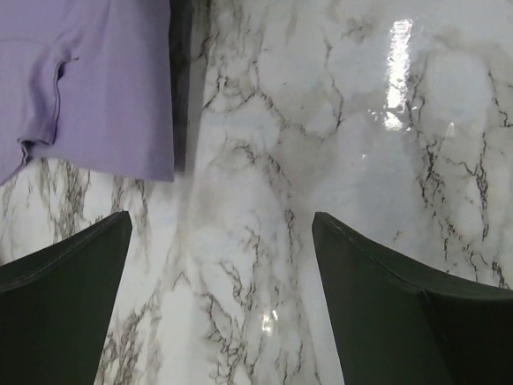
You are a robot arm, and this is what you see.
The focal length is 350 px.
The cloth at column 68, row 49, left or right of the fingertips, and how much, in cm? Roughly is fine.
Left: 16 centimetres.

Along the line the hand is pointing, how far ahead of the fingertips does the cloth lie, in cm? Roughly is fine.
24 centimetres.

